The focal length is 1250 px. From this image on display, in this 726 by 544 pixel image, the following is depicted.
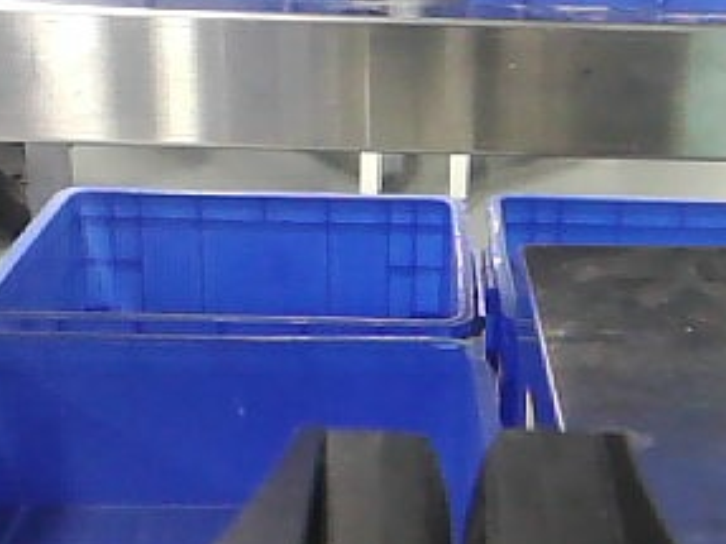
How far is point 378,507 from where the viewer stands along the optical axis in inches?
4.19

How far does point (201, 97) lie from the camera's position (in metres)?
0.536

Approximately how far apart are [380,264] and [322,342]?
242 mm

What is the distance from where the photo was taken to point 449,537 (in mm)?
108

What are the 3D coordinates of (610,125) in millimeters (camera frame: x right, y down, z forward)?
(106, -63, 528)

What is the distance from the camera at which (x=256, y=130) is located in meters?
0.541

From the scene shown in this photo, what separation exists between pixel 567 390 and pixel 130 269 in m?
0.842

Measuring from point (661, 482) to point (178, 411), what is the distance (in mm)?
649

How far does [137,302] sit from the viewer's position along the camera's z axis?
1282 mm

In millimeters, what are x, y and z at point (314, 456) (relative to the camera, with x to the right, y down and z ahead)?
(-4, 17, 113)

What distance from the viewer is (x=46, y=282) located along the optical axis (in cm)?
114.8

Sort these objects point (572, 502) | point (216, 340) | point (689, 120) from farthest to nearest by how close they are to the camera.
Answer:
point (216, 340) → point (689, 120) → point (572, 502)

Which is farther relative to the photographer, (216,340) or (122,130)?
(216,340)

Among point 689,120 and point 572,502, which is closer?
point 572,502

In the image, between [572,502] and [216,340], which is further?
[216,340]

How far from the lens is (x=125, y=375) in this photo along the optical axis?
1002 millimetres

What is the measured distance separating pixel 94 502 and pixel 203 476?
0.092 metres

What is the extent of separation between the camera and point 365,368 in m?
1.003

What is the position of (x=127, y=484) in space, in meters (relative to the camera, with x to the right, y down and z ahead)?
(-0.191, 0.173, 1.033)

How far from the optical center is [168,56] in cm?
53.1

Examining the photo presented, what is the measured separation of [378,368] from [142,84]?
504 millimetres

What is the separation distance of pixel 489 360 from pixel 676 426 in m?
0.570

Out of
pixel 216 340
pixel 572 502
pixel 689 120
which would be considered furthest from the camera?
pixel 216 340
